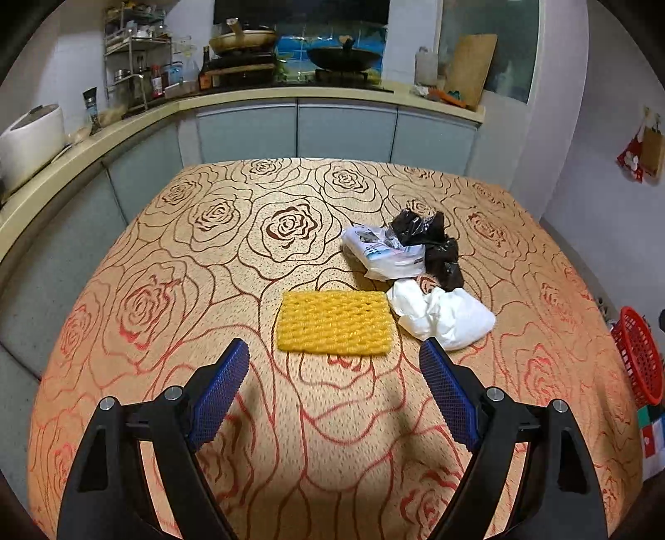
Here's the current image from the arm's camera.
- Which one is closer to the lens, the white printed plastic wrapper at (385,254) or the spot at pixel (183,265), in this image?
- The white printed plastic wrapper at (385,254)
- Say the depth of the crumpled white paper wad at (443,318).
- Approximately 15.5 cm
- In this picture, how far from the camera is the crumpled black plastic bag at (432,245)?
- Approximately 21.4 cm
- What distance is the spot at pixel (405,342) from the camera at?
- Approximately 17.9 cm
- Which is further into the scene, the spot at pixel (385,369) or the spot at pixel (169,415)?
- The spot at pixel (385,369)
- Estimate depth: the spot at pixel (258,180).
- Approximately 35.2 cm
